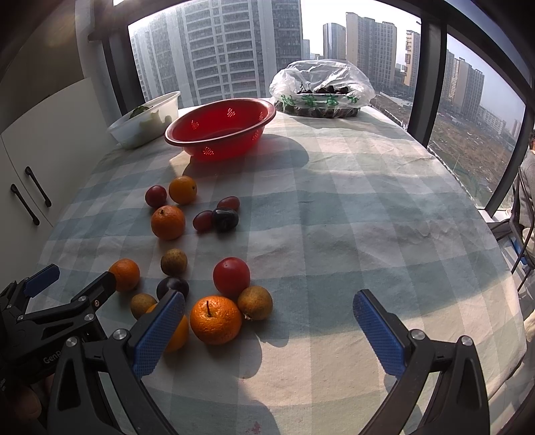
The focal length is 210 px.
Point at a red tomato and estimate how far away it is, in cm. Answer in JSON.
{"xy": [231, 272], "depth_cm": 15.5}
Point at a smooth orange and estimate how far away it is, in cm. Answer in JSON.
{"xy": [214, 318], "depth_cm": 13.0}
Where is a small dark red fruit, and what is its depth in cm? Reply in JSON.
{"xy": [156, 195], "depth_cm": 24.0}
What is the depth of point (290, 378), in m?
0.122
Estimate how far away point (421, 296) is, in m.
0.147
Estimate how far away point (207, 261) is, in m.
0.193
